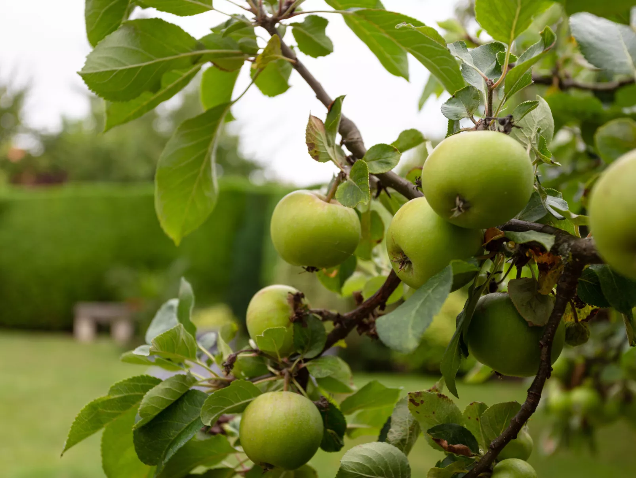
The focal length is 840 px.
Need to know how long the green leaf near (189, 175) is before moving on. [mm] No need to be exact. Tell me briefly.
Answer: Around 106 mm long.
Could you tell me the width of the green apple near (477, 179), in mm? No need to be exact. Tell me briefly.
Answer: Close to 61 mm.
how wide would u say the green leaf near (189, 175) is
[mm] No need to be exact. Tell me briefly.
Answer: Best guess: 48 mm.
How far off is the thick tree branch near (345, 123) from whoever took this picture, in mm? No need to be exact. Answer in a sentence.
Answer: Its depth is about 594 mm.
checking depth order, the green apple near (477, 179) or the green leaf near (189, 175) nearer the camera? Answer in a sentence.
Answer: Pretty sure it's the green apple.
